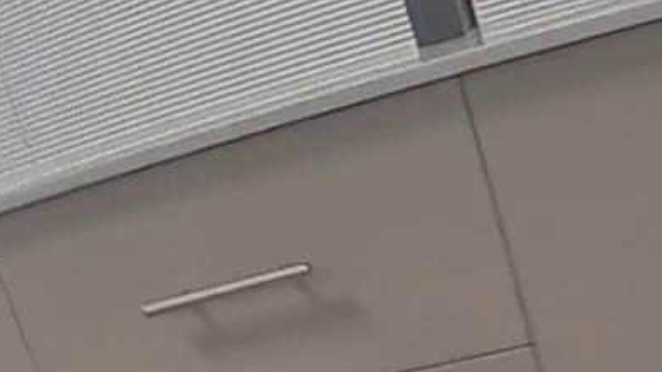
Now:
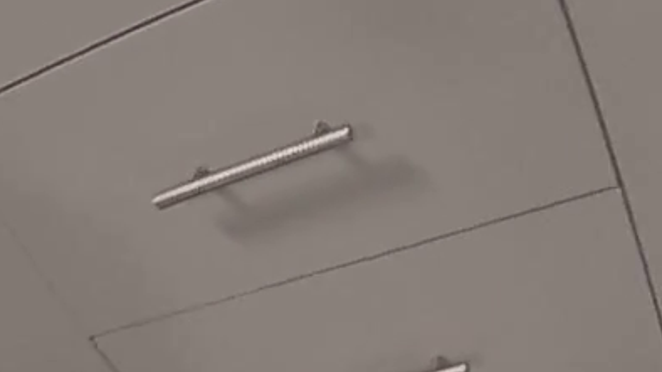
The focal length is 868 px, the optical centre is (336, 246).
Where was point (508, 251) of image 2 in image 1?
out of view
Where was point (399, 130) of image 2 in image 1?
out of view
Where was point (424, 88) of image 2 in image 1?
out of view
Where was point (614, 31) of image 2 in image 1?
out of view
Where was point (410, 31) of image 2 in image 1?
out of view
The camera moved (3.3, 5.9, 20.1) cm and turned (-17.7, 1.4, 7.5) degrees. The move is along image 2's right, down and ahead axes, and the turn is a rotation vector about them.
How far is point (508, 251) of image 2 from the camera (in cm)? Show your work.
In image 1: out of view, so can't triangulate
Estimated depth: about 61.4 cm
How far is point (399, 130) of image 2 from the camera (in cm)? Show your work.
In image 1: out of view, so can't triangulate
Estimated depth: about 56.7 cm
